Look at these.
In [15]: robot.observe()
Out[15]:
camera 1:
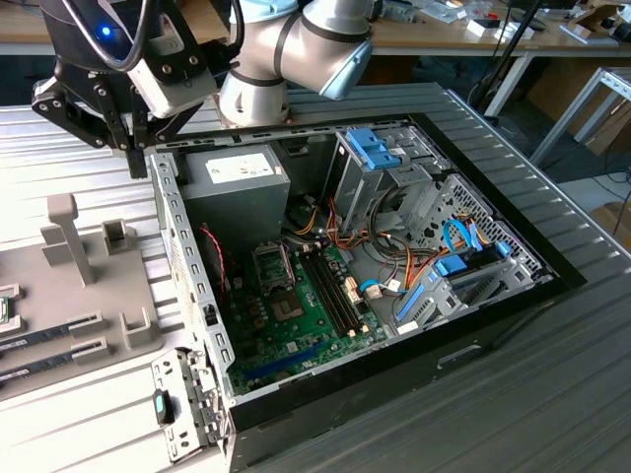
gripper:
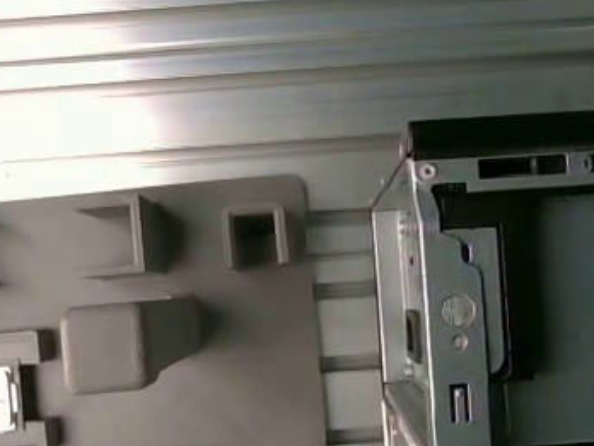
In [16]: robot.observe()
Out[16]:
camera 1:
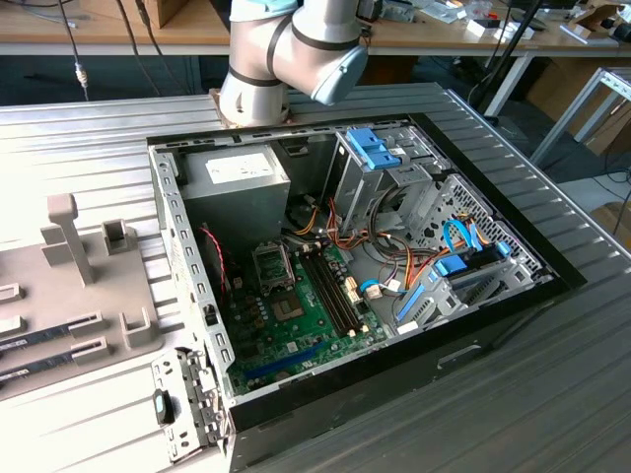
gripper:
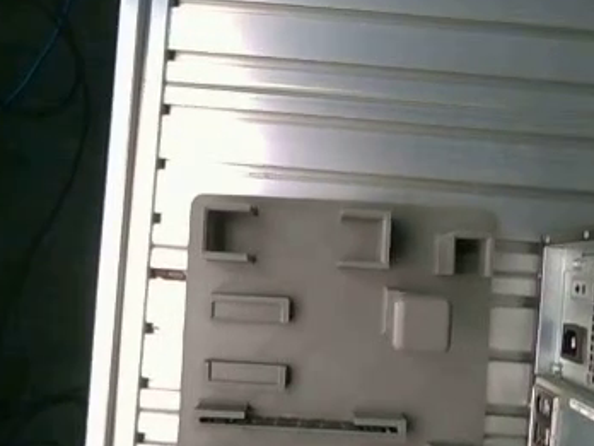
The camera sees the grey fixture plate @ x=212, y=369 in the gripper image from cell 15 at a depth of 0.361 m.
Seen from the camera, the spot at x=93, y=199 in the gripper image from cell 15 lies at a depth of 0.339 m.
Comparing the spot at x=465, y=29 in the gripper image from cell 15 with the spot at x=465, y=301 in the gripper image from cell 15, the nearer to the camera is the spot at x=465, y=301 in the gripper image from cell 15.
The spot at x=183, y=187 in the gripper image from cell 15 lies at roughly 0.372 m from the camera.
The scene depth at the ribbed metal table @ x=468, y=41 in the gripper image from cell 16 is 0.497 m.
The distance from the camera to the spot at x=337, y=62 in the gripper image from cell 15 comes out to 0.379 m.
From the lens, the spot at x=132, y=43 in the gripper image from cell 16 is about 0.505 m away.
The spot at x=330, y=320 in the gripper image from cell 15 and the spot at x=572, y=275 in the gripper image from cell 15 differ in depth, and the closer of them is the spot at x=572, y=275 in the gripper image from cell 15.
